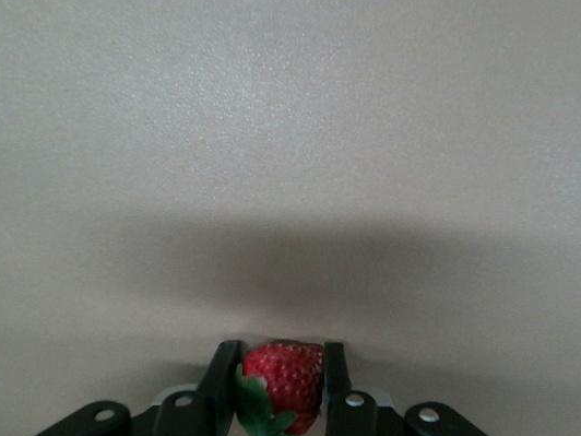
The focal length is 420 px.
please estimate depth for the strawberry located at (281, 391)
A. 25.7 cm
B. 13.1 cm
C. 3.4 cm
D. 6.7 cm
B. 13.1 cm
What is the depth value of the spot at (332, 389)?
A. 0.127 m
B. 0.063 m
A. 0.127 m
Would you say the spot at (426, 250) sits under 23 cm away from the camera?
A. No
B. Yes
B. Yes
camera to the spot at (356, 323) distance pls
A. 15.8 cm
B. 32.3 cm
A. 15.8 cm
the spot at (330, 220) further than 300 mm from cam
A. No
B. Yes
A. No
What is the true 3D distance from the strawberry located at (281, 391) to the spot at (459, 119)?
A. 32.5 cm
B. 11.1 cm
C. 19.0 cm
B. 11.1 cm
